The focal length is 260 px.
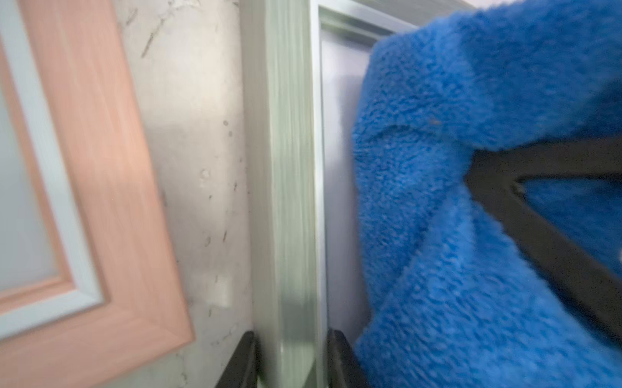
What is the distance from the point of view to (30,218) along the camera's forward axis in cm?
6.1

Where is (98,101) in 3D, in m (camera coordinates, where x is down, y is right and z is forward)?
(-0.024, -0.058, 0.068)

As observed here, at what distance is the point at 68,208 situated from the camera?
65 millimetres

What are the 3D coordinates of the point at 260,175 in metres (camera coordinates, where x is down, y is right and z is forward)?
(-0.006, -0.018, 0.089)

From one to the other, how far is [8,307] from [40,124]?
0.04 meters

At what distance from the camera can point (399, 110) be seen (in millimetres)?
91

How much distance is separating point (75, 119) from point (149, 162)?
2.0 centimetres

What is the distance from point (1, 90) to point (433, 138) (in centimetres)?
12.2

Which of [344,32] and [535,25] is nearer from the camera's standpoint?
[535,25]

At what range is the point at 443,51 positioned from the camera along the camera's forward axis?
7.8cm

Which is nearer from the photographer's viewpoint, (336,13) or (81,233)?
(81,233)

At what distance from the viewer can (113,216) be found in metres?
0.07

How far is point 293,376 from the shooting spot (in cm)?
8.7

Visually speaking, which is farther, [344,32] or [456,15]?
[344,32]

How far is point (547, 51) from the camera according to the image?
0.215ft

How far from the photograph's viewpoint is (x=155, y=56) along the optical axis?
0.08 metres

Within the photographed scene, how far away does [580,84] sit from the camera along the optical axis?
0.218 ft

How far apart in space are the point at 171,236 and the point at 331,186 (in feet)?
0.21

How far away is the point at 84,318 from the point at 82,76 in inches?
2.47

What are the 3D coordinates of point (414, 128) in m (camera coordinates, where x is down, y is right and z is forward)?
(-0.021, 0.036, 0.093)

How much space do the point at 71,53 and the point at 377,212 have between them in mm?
105
